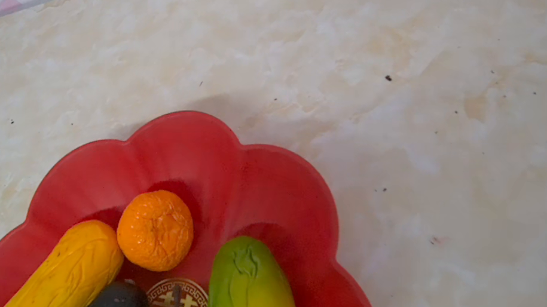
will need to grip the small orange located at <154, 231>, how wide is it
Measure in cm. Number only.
4.9
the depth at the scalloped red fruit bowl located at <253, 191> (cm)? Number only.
26.5
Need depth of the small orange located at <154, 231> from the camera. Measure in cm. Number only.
26.0
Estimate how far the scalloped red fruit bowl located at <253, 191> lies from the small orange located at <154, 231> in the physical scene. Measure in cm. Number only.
6.9
